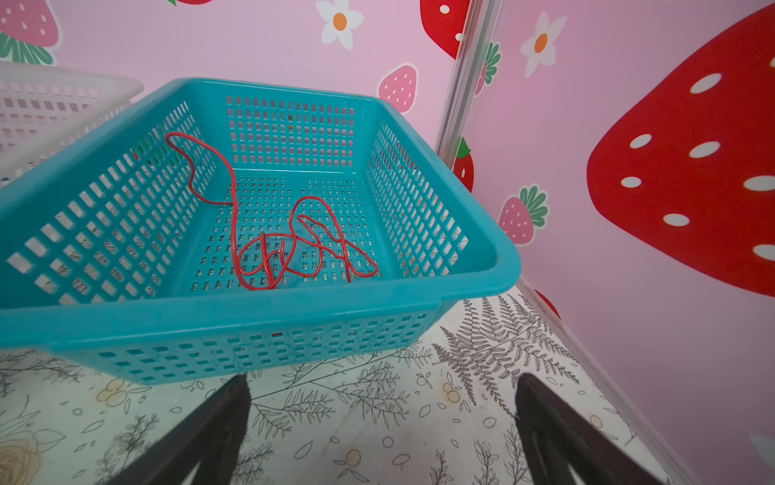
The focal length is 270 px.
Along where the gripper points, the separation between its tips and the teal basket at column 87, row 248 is 0.075 meters.
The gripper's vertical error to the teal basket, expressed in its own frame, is 0.012 meters up.
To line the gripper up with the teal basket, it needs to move 0.167 meters left.
